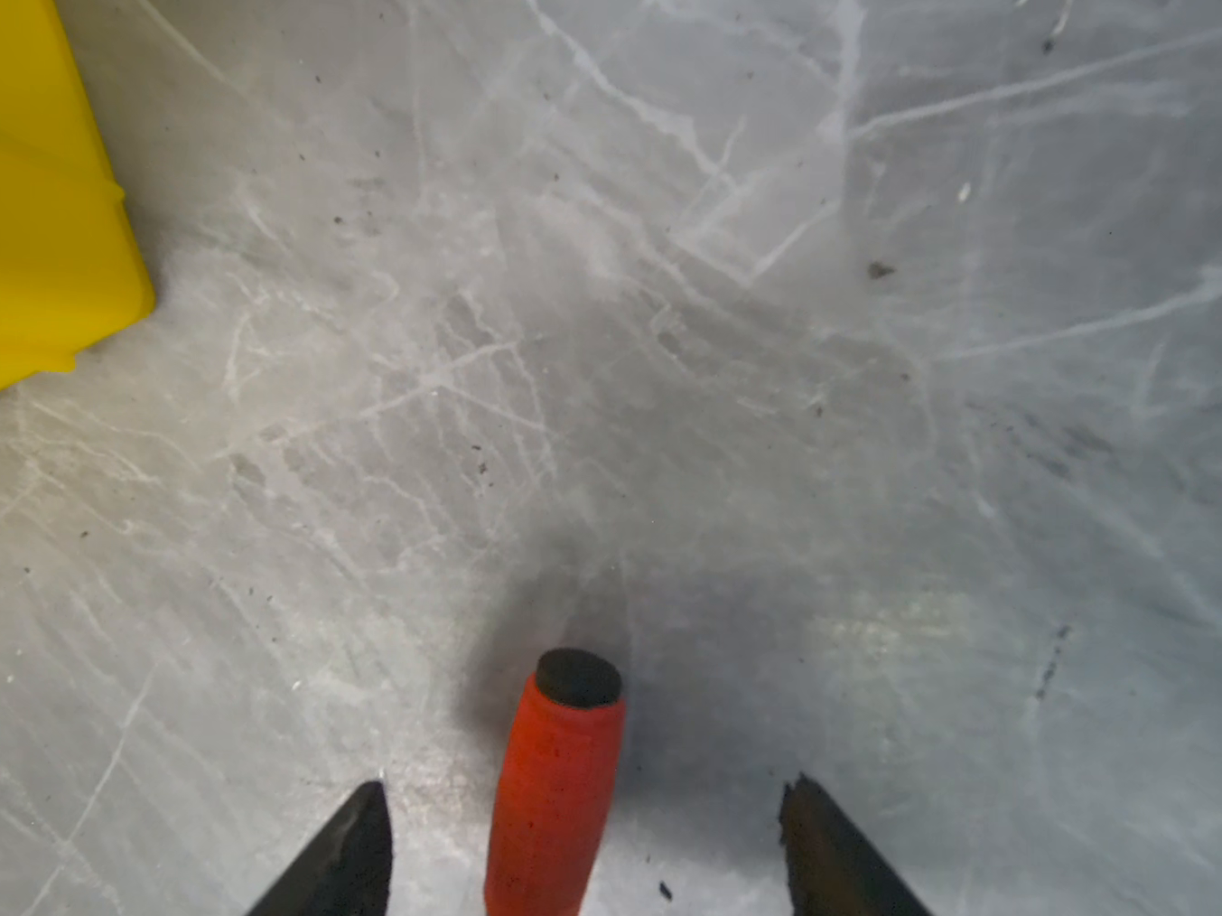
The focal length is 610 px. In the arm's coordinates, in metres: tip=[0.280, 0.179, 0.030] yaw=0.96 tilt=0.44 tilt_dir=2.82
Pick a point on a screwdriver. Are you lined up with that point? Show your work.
Screwdriver: pixel (556, 832)
Spot straight below the gripper: (584, 814)
Gap right in the image ≈ -0.004 m
Gap up in the image ≈ -0.001 m
Image right, in the arm's axes = (cos(yaw), sin(yaw)) = (cos(0.96), sin(0.96)) = (0.574, 0.819)
Image up, in the arm's axes = (-sin(yaw), cos(yaw)) = (-0.819, 0.574)
Move = gap right × image right + gap up × image up = -0.004 × (0.574, 0.819) + (-0.001) × (-0.819, 0.574) = (-0.001, -0.004) m
New position = tip + move = (0.280, 0.179) + (-0.001, -0.004) = (0.279, 0.175) m
Distance to move = √((-0.001)² + (-0.004)²) = 0.004 m
Lined up (within 0.02 m)? 0.004 < 0.02, so yes
